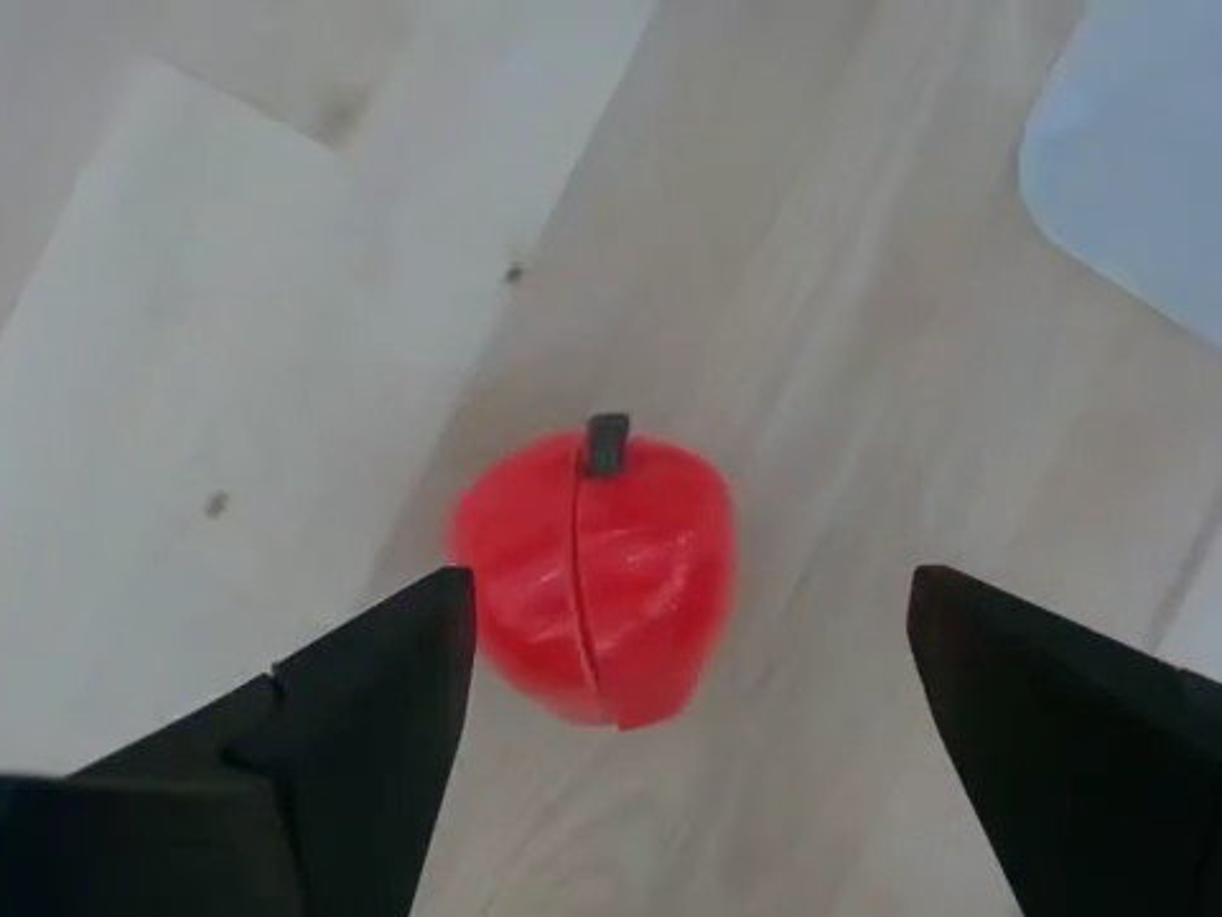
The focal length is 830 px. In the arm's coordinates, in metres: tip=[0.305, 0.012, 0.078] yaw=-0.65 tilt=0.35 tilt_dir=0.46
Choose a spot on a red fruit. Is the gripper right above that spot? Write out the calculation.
Red fruit: pixel (594, 520)
Where the gripper would land: (648, 564)
Error right in the picture ≈ -0.010 m
Error up in the picture ≈ 0.008 m
Picture right, in the arm's axes = (cos(yaw), sin(yaw)) = (cos(-0.65), sin(-0.65)) = (0.796, -0.605)
Picture up, in the arm's axes = (-sin(yaw), cos(yaw)) = (0.605, 0.796)
Move = error right × picture right + error up × picture up = -0.010 × (0.796, -0.605) + 0.008 × (0.605, 0.796) = (-0.003, 0.012) m
Goal = tip + move = (0.305, 0.012) + (-0.003, 0.012) = (0.302, 0.024) m
Length of the move = √((-0.003)² + 0.012²) = 0.012 m
Lined up (within 0.02 m)? 0.012 < 0.02, so yes
